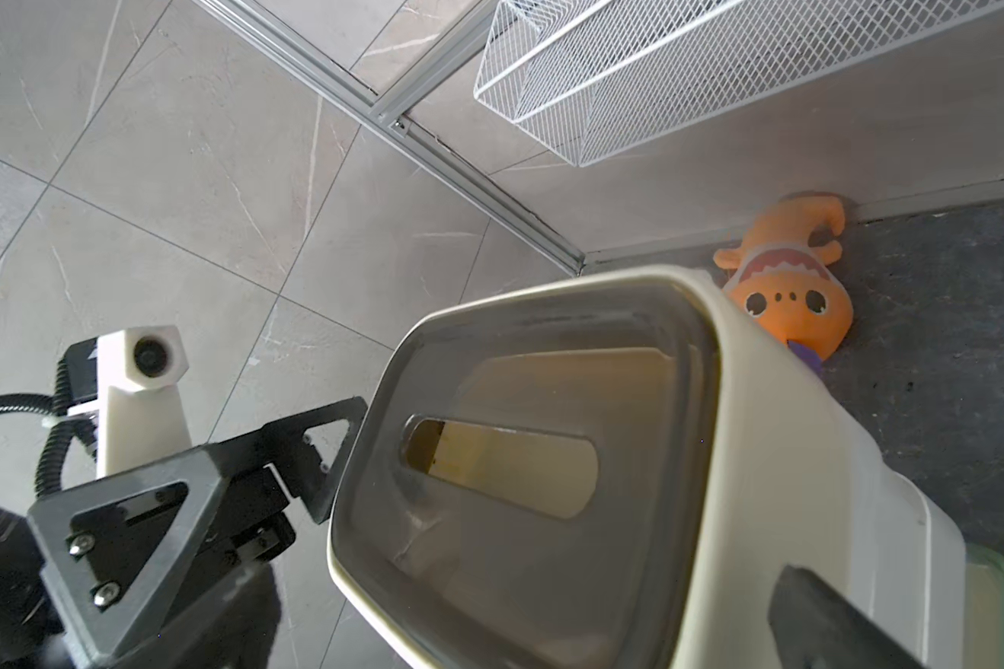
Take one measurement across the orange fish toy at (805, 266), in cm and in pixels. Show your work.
Physical size ≈ 13.1 cm
Endpoints: (754, 223), (851, 306)
Size in pixels = √((851 − 754)² + (306 − 223)²) = 128 px
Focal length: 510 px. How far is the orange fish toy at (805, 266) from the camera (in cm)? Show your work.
Depth = focal length × physical size / size in pixels = 510 × 13.1 / 128 = 52.2 cm
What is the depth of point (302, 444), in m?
0.292
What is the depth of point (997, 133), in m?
0.452
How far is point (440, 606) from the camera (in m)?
0.146
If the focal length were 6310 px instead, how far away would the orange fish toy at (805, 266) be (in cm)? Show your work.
Depth = focal length × physical size / size in pixels = 6310 × 13.1 / 128 = 645.8 cm
